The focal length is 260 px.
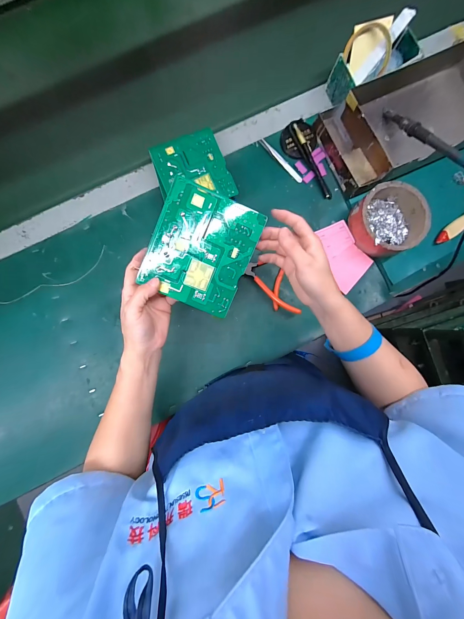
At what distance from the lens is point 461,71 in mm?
489

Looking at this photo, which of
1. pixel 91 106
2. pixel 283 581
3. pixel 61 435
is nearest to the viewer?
pixel 283 581

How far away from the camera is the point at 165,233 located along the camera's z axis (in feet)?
0.970

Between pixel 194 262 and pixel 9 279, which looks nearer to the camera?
pixel 194 262

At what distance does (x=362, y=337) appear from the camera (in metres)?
0.315

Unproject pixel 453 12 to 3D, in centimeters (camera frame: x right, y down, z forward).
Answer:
(46.5, -62.3, 53.6)

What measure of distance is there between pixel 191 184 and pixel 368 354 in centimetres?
29.7

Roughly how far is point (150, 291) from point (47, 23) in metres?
0.649

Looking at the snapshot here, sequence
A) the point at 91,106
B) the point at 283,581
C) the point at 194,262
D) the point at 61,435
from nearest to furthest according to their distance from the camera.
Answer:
the point at 283,581, the point at 194,262, the point at 61,435, the point at 91,106

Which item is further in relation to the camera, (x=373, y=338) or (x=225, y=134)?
(x=225, y=134)

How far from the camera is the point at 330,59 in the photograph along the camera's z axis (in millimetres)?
502

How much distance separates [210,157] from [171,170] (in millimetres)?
72

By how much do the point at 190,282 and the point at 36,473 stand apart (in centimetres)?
44.0

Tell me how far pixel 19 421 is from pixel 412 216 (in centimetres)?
79.9

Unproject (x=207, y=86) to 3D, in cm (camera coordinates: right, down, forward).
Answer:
(-4.9, -45.3, 51.7)

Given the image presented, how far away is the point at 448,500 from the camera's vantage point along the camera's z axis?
16.3cm

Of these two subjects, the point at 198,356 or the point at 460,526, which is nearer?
the point at 460,526

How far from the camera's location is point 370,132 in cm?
44.0

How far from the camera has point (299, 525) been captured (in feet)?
0.510

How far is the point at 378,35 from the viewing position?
43.3 cm

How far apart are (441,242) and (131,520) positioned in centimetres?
63.6

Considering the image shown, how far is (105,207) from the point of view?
0.478 metres

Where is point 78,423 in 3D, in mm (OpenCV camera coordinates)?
(-268, 199, 446)
